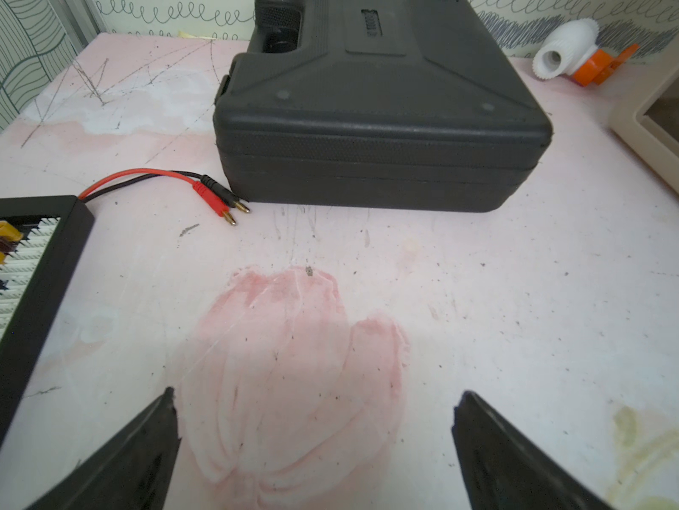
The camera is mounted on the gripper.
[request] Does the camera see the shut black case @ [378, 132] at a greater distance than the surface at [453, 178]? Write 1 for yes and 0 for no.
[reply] 0
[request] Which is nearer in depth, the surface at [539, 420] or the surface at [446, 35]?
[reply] the surface at [539, 420]
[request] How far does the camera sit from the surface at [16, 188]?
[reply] Somewhere near 17.9 cm.
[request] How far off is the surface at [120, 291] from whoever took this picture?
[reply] I'd estimate 15.1 cm.
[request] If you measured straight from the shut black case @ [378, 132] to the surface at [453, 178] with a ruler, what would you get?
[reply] roughly 5.5 cm
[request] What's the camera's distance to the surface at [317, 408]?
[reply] Maybe 13.4 cm.
